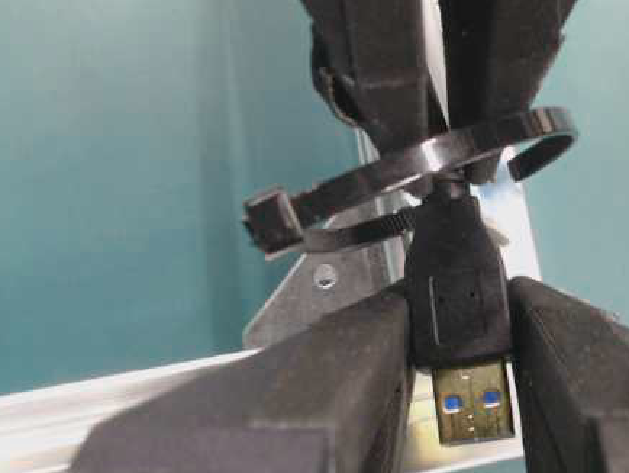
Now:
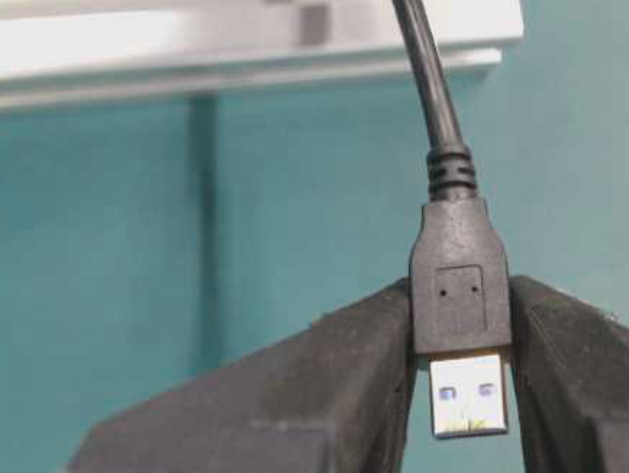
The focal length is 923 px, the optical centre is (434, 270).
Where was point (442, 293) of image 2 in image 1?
moved
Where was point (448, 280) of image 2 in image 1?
moved
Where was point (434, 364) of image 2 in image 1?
moved
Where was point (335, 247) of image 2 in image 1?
out of view
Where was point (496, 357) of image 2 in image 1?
moved
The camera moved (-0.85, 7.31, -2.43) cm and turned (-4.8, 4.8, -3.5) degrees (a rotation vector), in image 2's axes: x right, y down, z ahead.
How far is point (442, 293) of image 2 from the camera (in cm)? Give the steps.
Same point in image 1: it moved, so can't triangulate
Estimated depth ≈ 13.2 cm
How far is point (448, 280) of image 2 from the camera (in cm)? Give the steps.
Same point in image 1: it moved, so can't triangulate
Estimated depth ≈ 13.2 cm
